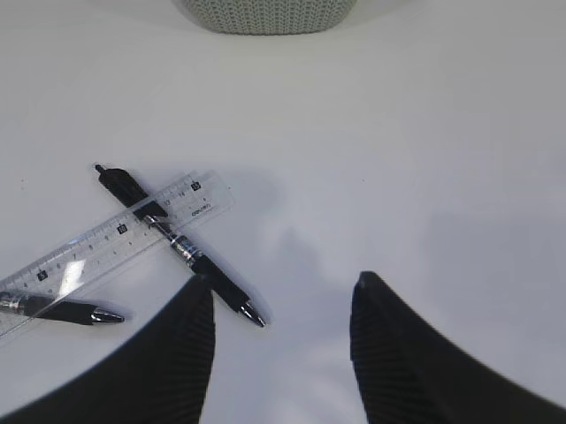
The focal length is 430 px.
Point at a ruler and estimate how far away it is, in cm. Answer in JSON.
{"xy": [195, 198], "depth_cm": 26.7}
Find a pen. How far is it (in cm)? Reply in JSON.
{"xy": [20, 304], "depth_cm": 24.3}
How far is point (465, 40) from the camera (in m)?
0.322
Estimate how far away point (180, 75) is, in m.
0.312
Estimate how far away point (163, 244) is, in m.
0.263
